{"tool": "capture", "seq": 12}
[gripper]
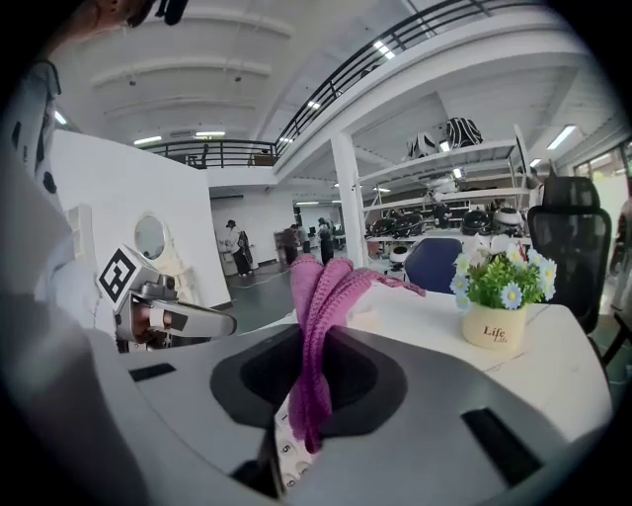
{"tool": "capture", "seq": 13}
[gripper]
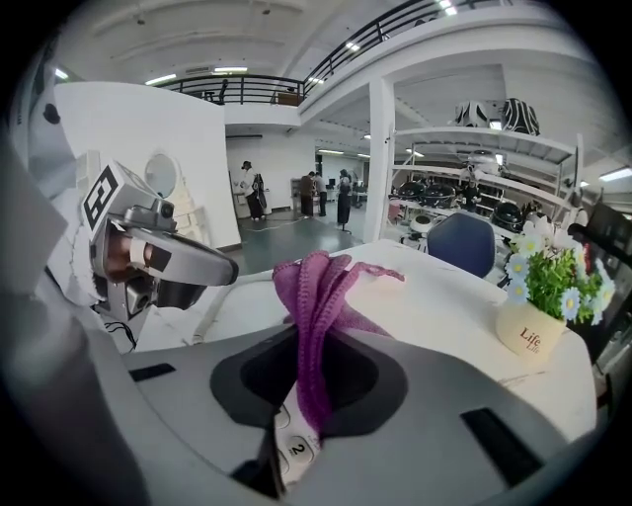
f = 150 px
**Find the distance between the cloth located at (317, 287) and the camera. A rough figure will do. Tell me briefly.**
0.1 m.

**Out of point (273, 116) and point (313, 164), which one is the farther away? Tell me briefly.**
Farther: point (313, 164)

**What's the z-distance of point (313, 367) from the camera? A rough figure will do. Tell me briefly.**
The depth is 0.1 m.

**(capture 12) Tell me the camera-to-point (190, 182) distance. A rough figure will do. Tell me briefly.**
I'd estimate 1.6 m.

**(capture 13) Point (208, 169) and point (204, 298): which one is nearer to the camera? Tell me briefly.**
Looks like point (204, 298).

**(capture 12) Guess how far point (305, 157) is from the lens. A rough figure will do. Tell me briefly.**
Estimated at 2.6 m.

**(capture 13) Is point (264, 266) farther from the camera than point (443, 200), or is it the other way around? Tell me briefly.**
I think point (264, 266).

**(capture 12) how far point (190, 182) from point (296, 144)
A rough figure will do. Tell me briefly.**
They're about 2.0 m apart.

